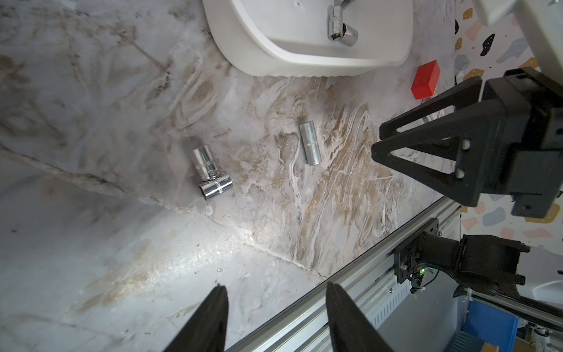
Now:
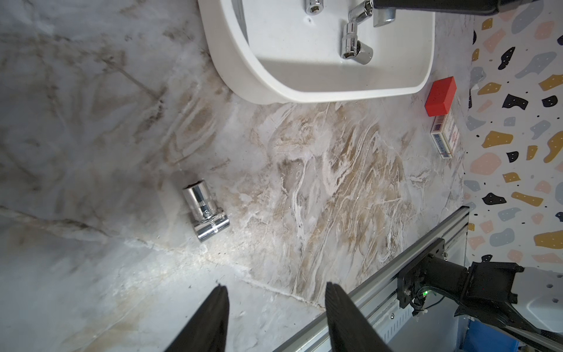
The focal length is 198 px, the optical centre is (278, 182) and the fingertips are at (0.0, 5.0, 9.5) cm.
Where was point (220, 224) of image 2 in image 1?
[224, 185]
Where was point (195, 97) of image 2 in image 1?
[198, 71]
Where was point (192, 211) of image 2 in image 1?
[198, 172]
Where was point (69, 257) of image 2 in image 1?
[91, 209]
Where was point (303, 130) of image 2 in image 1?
[296, 105]
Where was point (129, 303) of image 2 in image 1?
[144, 256]
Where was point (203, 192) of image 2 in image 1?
[208, 153]
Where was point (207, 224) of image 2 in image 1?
[212, 184]
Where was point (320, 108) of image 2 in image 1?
[311, 86]
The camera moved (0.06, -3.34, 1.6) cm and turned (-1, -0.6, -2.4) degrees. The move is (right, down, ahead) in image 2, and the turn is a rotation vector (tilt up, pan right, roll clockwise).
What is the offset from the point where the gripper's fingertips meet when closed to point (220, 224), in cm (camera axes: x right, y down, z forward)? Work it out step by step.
Same point in image 1: (224, 185)
Lens distortion: small
Without the rotation = (224, 185) rotated by (1, 0.6, 2.4) degrees = (226, 179)
Shift in y = 179 - 224 = -45 px
Pixels from centre = 179 - 182 = -3 px
Depth = (focal length * move down - pixels from centre * move ahead) / shift = (198 * (-3.34) - (-3) * 1.6) / (-45) = (-661.32 - (-4.8)) / (-45) = -656.52 / (-45) = 14.6 cm
Right of the camera: about -4.3 cm
Down from the camera: about 2.8 cm
From the fingertips = (right, down, depth) - fingertips = (-4.3, 2.8, 14.6) - (0.0, 5.0, 9.5) = (-4.3, -2.2, 5.1) cm
Between the fingers? no
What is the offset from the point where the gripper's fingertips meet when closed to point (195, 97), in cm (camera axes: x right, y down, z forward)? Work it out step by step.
Same point in image 1: (198, 71)
Lens distortion: small
Without the rotation = (198, 71) rotated by (1, 0.6, 2.4) degrees = (204, 64)
Shift in y = 64 - 97 = -33 px
Pixels from centre = 64 - 182 = -118 px
Depth = (focal length * move down - pixels from centre * move ahead) / shift = (198 * (-3.34) - (-118) * 1.6) / (-33) = (-661.32 - (-188.8)) / (-33) = -472.52 / (-33) = 14.3 cm
Right of the camera: about -6.0 cm
Down from the camera: about -5.8 cm
From the fingertips = (right, down, depth) - fingertips = (-6.0, -5.8, 14.3) - (0.0, 5.0, 9.5) = (-6.0, -10.8, 4.8) cm
Between the fingers? no
